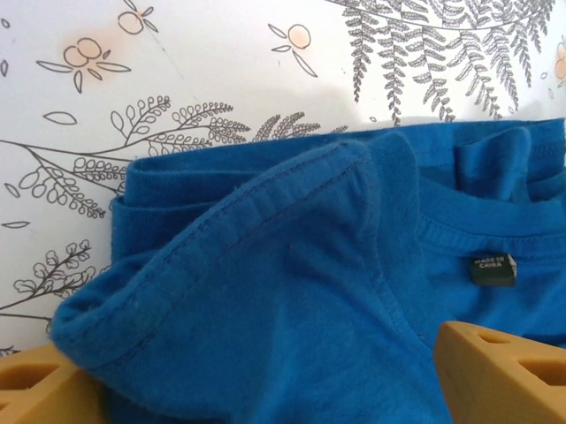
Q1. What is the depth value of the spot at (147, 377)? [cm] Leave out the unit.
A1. 7.1

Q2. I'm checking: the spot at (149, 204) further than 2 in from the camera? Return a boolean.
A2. true

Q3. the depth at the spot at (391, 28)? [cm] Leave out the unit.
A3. 13.4

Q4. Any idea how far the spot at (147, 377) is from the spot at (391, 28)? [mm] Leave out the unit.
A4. 142

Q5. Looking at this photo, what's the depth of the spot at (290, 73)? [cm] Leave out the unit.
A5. 11.4

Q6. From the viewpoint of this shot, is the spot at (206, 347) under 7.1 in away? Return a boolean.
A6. true

